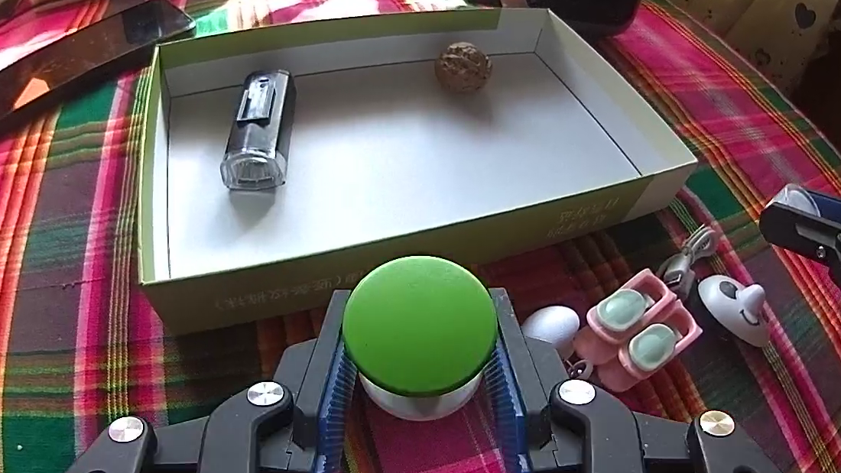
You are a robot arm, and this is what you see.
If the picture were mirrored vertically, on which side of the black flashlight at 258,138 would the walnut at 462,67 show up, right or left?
right
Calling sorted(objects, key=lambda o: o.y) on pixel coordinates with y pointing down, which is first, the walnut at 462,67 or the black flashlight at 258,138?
the walnut
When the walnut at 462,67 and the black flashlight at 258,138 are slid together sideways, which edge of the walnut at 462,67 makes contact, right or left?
left
